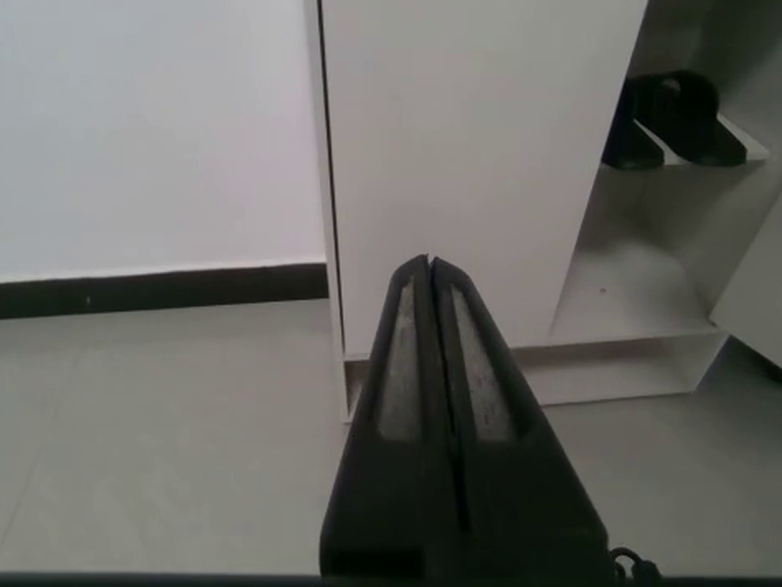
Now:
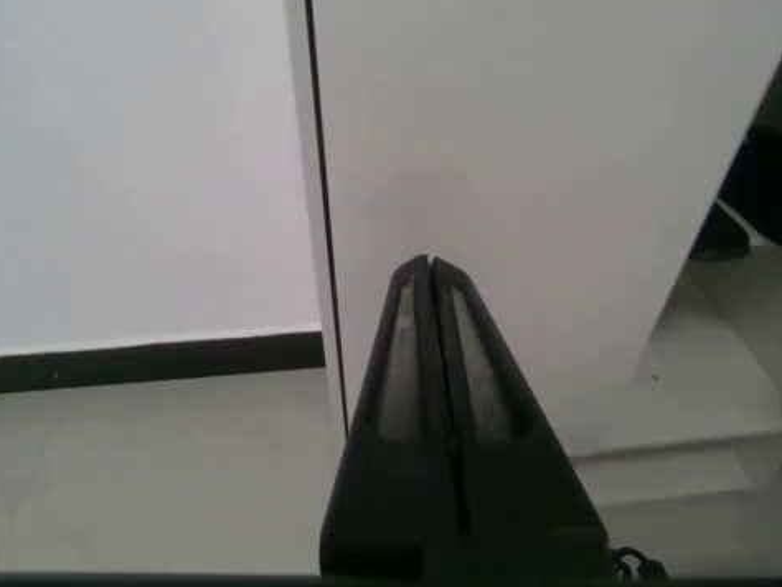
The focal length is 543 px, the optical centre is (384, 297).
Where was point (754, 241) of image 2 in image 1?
[669, 159]
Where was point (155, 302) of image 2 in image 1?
[178, 233]
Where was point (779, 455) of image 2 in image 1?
[706, 358]
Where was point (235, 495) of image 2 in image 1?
[248, 395]
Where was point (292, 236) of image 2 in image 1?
[297, 172]
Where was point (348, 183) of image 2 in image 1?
[348, 79]
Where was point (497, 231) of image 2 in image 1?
[456, 122]
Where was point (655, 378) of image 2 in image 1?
[602, 289]
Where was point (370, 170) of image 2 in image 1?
[363, 68]
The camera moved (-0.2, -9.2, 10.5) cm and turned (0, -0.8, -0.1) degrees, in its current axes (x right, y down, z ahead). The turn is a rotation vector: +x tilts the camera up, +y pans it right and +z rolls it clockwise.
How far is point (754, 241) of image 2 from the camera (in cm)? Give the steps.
Same point in image 1: (669, 159)
Lens distortion: small
Corrected for the turn = (669, 159) rotated by (0, 0.8, 0.1) degrees = (679, 158)
Disparity in y = 158 − 241 = -83 px
Pixels from centre = 158 − 297 = -139 px
Depth = (focal length × move down − pixels from centre × move ahead) / disparity = (543 × (-9.2) − (-139) × 10.5) / (-83) = (-4995.6 − (-1459.5)) / (-83) = -3536.1 / (-83) = 42.6 cm
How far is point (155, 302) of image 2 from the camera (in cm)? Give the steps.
Same point in image 1: (178, 233)
Lens distortion: small
Corrected for the turn = (178, 233) rotated by (0, 0.8, 0.1) degrees = (187, 233)
Disparity in y = 233 − 302 = -69 px
Pixels from centre = 233 − 297 = -64 px
Depth = (focal length × move down − pixels from centre × move ahead) / disparity = (543 × (-9.2) − (-64) × 10.5) / (-69) = (-4995.6 − (-672)) / (-69) = -4323.6 / (-69) = 62.7 cm
